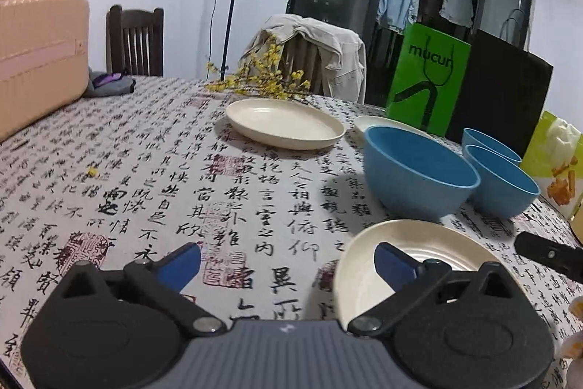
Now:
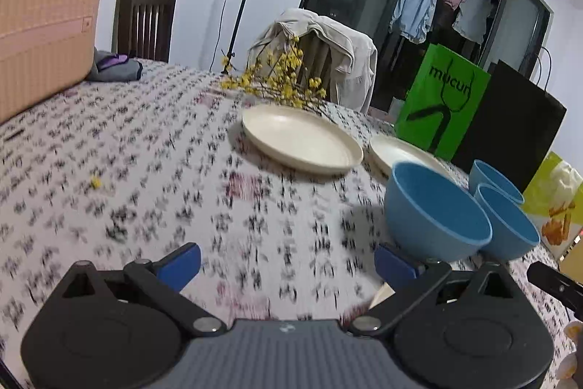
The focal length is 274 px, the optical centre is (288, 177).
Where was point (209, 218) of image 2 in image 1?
[192, 191]
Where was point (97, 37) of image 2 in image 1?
[90, 57]
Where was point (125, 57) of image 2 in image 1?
[120, 75]
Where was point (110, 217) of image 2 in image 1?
[103, 197]
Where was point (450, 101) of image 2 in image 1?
[434, 77]
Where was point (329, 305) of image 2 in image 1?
[307, 258]
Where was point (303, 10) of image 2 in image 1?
[287, 15]
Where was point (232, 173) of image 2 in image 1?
[217, 155]
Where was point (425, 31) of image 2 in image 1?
[412, 21]
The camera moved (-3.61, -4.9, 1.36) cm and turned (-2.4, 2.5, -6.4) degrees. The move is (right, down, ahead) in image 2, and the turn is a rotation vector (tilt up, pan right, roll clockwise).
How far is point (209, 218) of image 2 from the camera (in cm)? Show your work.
In image 1: (192, 191)
Lens distortion: small
Corrected for the turn = (192, 191) rotated by (2.4, -2.5, 6.4) degrees = (178, 168)
Parallax in y = 168 − 218 = -50 px
Pixels from centre = 168 − 177 = -9 px
Depth = (focal length × move down − pixels from centre × move ahead) / parallax = (274 × (-4.9) − (-9) × 1.36) / (-50) = (-1342.6 − (-12.24)) / (-50) = -1330.36 / (-50) = 26.6 cm
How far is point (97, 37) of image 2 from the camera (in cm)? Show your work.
In image 1: (90, 57)
Lens distortion: too large to triangulate
Depth ≈ 60.0 cm
